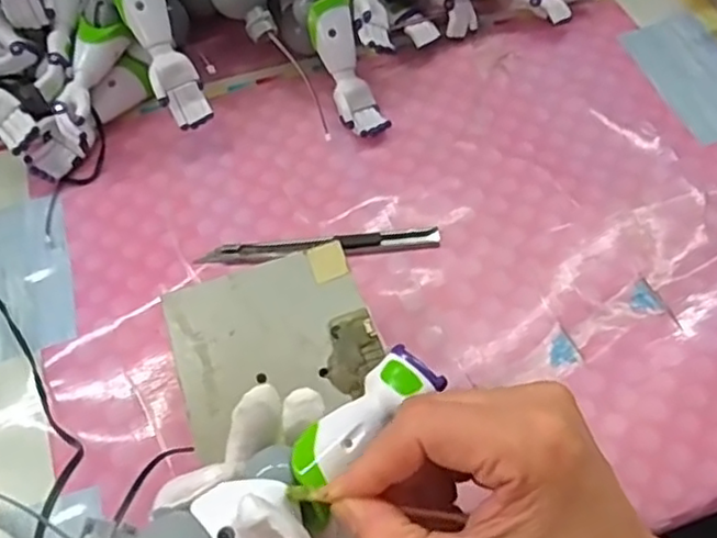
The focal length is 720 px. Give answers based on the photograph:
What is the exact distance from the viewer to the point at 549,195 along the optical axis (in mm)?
432

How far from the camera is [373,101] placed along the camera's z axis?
0.467 meters

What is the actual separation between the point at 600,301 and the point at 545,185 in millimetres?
83

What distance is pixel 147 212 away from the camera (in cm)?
44.1

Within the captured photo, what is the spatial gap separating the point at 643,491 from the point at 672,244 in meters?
0.147

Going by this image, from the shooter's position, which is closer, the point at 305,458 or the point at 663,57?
the point at 305,458

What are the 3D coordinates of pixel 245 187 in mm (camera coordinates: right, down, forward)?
(-70, -50, 445)

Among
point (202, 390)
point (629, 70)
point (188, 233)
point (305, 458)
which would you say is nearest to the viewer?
point (305, 458)

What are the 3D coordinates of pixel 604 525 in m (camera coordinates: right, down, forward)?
(0.075, 0.078, 0.221)

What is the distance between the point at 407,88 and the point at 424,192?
91 millimetres

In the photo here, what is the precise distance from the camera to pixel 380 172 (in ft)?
1.468

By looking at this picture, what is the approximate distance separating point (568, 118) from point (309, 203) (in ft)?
0.584

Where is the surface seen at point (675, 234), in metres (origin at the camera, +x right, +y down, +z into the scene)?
(0.183, -0.020, 0.417)

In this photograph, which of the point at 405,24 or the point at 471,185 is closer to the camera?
the point at 471,185

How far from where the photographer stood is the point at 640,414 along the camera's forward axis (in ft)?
1.175

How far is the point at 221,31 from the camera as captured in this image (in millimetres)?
506

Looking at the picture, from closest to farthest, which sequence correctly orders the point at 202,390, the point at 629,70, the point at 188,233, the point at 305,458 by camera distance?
the point at 305,458, the point at 202,390, the point at 188,233, the point at 629,70

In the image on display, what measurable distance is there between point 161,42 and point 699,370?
0.358 metres

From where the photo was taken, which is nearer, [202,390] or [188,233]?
[202,390]

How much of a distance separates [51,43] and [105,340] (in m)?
0.193

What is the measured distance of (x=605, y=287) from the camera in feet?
1.313

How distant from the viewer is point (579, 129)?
0.462 metres

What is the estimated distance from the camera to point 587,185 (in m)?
0.438
